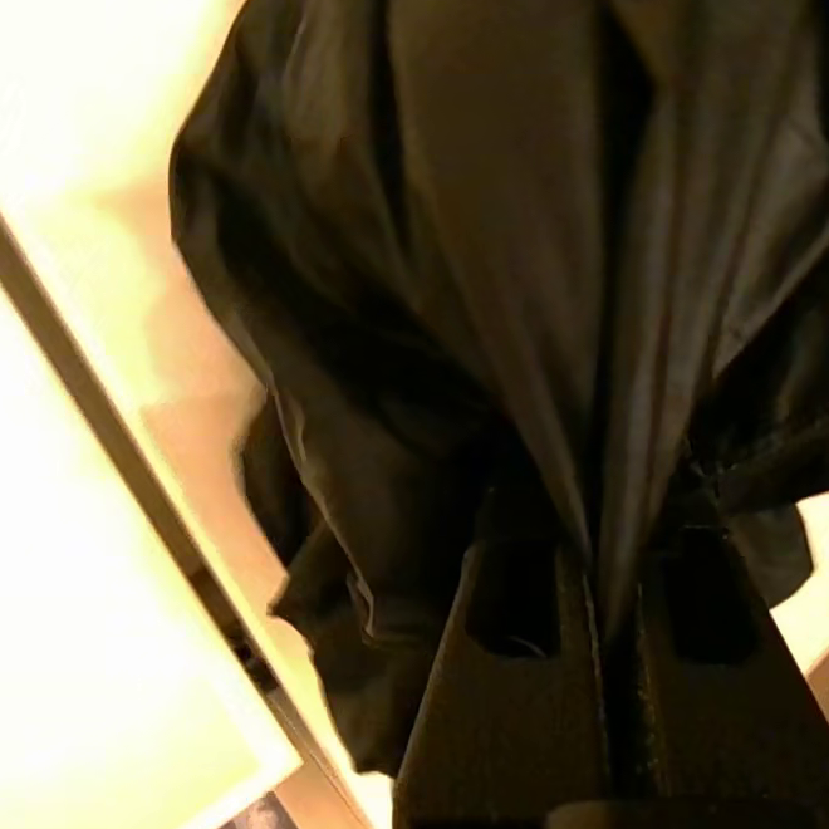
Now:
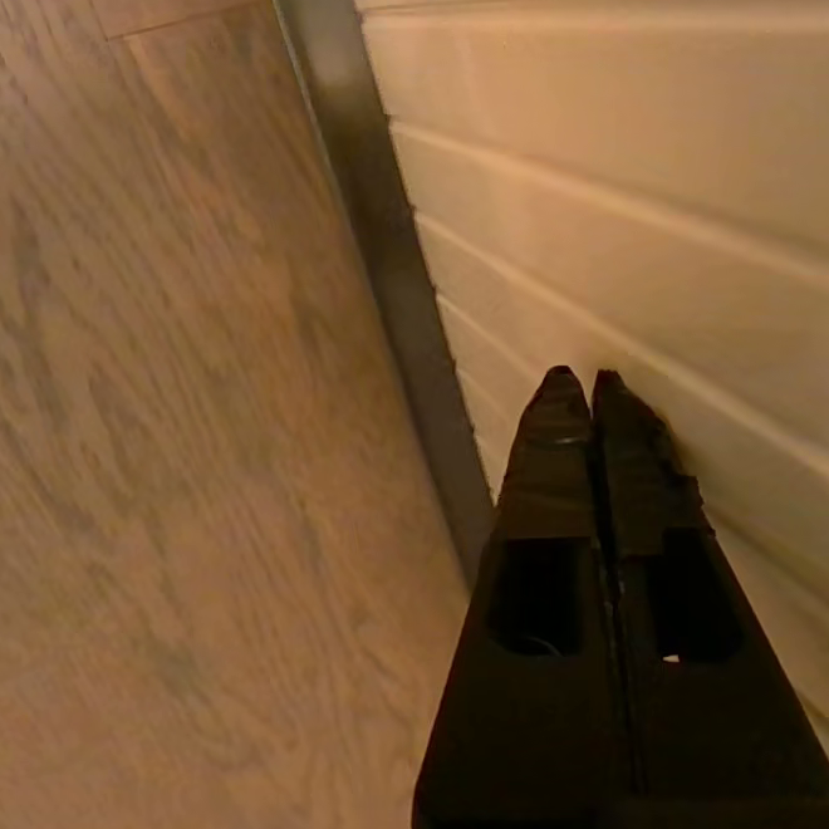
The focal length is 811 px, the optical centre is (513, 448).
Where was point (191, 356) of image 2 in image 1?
out of view
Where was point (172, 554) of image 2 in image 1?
out of view
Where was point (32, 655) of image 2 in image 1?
out of view
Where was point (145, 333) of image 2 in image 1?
out of view
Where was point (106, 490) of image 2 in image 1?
out of view
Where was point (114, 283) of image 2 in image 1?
out of view
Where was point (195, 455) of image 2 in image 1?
out of view
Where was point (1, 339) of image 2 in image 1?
out of view
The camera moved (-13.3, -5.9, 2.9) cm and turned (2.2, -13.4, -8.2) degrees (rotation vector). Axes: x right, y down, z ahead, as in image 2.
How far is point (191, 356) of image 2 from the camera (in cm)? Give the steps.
In image 1: out of view, so can't triangulate
Estimated depth: about 45.7 cm
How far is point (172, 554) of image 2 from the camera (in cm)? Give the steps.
In image 1: out of view, so can't triangulate
Estimated depth: about 49.7 cm
